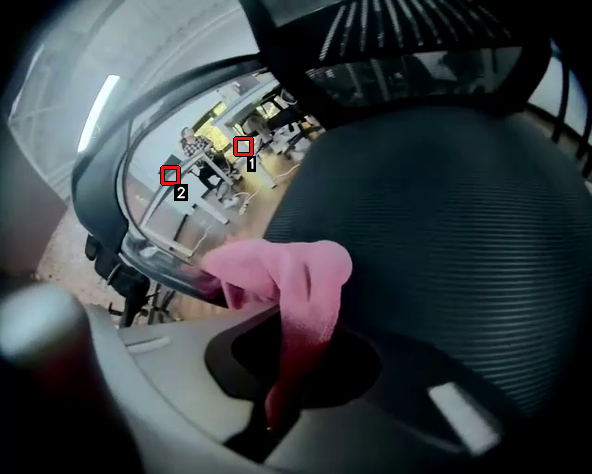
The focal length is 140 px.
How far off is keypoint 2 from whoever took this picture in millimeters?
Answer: 919
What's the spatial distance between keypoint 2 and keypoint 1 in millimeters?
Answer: 702
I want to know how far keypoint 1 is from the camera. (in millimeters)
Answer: 961
